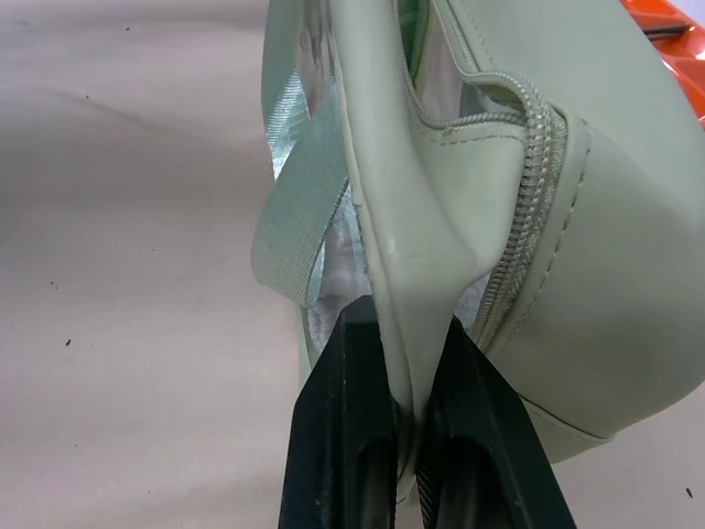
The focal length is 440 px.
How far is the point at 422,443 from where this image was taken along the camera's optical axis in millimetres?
66

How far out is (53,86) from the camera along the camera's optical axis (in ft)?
0.921

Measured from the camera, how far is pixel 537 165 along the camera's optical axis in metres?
0.067

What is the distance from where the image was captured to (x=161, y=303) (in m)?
0.202

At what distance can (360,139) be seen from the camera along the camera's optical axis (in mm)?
65

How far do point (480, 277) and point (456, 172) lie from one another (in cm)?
1.8

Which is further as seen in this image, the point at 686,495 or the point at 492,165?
the point at 686,495

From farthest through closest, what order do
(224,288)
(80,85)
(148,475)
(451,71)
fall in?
(80,85)
(224,288)
(148,475)
(451,71)

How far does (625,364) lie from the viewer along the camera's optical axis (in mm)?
87

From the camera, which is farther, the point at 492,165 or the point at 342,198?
the point at 342,198

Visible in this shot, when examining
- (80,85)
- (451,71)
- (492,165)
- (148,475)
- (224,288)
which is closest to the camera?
(492,165)

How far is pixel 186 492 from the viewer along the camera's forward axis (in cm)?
16.0

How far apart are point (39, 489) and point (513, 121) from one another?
0.626 ft

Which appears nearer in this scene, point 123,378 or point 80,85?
point 123,378

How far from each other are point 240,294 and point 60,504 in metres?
0.105

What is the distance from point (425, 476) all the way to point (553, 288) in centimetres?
4.0

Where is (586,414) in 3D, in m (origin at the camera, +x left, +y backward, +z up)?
(-0.056, -0.100, -0.035)

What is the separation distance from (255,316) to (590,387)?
0.148 meters

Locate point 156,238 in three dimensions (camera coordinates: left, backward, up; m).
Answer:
(0.098, -0.223, 0.013)

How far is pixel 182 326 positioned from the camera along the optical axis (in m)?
0.197

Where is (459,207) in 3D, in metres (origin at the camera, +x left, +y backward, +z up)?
(-0.017, -0.068, 0.009)

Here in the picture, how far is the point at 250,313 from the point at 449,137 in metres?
0.154

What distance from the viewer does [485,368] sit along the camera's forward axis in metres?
0.067
